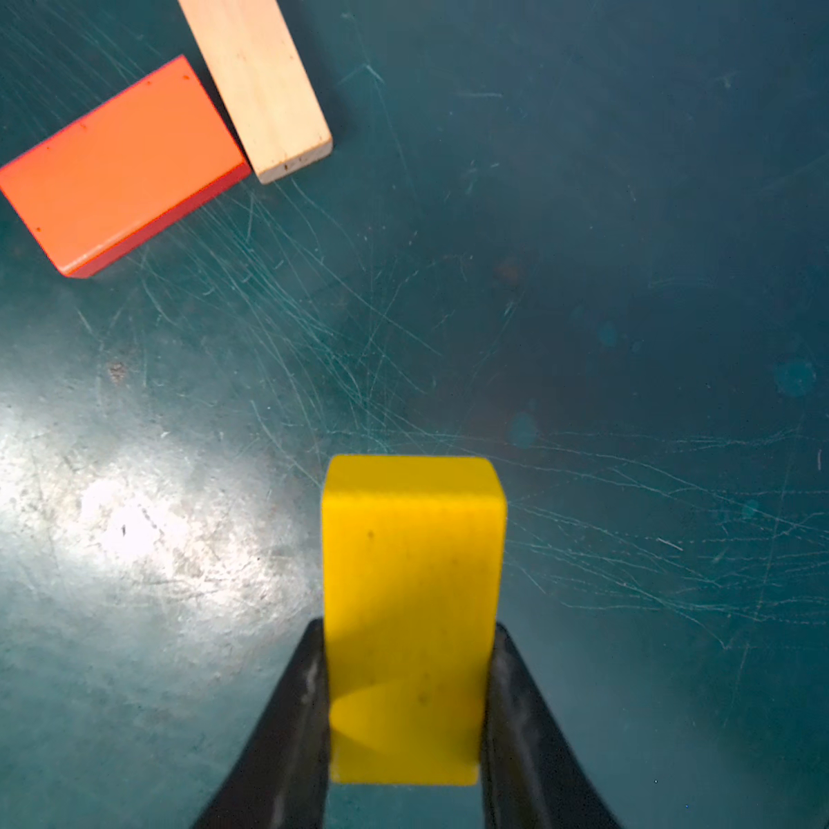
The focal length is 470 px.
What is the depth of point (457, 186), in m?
0.159
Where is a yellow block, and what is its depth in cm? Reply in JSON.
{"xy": [412, 513], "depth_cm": 7.1}
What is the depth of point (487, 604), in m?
0.076
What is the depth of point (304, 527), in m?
0.167
